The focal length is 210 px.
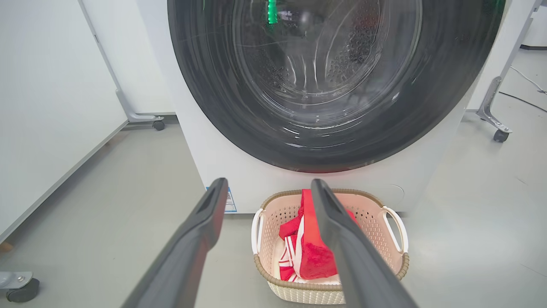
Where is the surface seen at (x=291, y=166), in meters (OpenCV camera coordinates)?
(0.038, 0.002, 0.446)

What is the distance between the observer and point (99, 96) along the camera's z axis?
0.910m

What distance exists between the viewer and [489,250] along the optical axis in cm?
50.1

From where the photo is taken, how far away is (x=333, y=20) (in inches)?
13.31

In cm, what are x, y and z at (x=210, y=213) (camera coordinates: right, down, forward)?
(-2.5, 1.8, 8.0)

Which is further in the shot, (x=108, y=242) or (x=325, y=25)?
(x=108, y=242)

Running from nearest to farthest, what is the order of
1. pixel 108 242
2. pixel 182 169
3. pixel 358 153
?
pixel 358 153 < pixel 108 242 < pixel 182 169

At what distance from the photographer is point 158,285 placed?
55mm

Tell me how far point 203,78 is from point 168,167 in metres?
0.612

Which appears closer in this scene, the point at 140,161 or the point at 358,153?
the point at 358,153

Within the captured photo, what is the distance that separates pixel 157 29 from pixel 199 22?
8.4 centimetres

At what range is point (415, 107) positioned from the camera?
1.136ft

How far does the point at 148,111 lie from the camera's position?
1131mm

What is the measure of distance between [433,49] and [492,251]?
0.536 m

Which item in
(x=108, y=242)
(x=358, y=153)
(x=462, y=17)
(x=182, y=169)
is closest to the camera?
(x=462, y=17)

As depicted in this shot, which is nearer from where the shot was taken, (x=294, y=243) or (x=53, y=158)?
(x=294, y=243)

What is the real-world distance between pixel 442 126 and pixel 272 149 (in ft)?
1.136

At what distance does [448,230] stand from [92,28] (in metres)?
1.539

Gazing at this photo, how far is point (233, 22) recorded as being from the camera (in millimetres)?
339

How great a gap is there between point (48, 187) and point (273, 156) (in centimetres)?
82.2

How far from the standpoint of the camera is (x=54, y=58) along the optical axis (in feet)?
2.280

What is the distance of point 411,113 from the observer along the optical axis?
13.87 inches

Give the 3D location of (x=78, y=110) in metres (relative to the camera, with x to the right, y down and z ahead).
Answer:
(-0.785, -0.221, 0.800)
